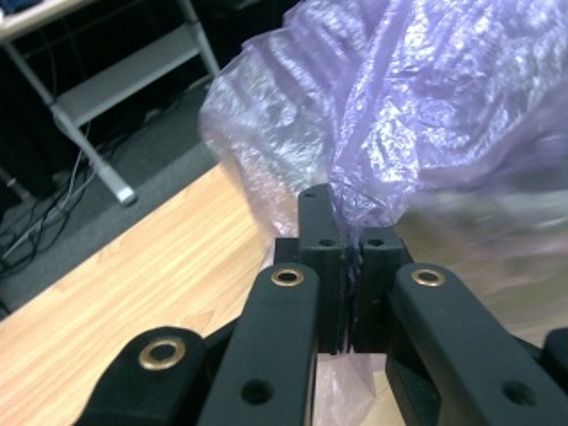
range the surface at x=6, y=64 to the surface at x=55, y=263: 2.7 ft
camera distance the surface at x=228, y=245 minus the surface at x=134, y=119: -5.4 ft
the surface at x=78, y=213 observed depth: 5.6 ft
